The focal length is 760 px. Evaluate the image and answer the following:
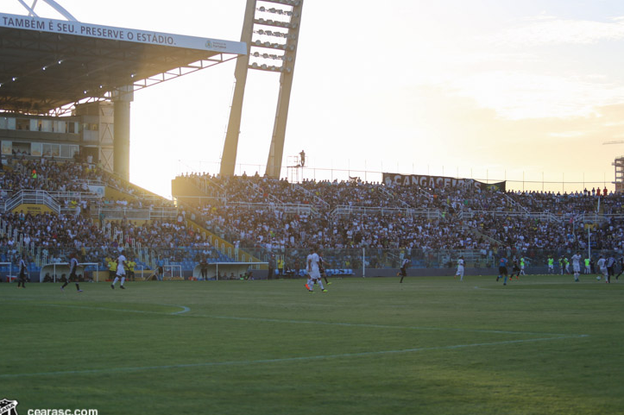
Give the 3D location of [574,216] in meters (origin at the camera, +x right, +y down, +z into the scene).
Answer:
(25.02, 0.83, 72.95)

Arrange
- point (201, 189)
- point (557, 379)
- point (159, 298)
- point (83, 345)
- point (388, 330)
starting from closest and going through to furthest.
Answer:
1. point (557, 379)
2. point (83, 345)
3. point (388, 330)
4. point (159, 298)
5. point (201, 189)

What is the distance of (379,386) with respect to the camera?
837cm

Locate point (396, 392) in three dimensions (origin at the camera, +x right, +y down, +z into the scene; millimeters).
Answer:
(897, 1960, 8069)

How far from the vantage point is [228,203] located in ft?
199

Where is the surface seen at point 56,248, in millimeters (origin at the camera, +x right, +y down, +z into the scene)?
(-14670, 2329, 43507)

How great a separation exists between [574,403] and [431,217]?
61.2m

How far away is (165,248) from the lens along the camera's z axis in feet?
155

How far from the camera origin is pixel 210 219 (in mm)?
56462

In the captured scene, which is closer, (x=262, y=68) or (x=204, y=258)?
(x=204, y=258)

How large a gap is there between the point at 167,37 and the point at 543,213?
39701 mm

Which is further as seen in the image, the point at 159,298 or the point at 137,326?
the point at 159,298

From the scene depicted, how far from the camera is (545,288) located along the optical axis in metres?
35.2

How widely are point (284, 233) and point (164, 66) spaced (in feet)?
55.2

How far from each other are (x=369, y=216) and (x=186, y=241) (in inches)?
749

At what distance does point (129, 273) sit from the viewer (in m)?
45.7

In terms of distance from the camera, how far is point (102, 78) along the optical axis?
66.8 meters

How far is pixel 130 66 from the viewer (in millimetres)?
61698

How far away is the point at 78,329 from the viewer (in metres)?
14.8

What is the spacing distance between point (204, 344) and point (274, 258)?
39126 millimetres

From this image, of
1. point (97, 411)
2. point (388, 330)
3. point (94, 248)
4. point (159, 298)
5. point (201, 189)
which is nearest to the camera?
point (97, 411)

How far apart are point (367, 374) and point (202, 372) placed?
6.60ft
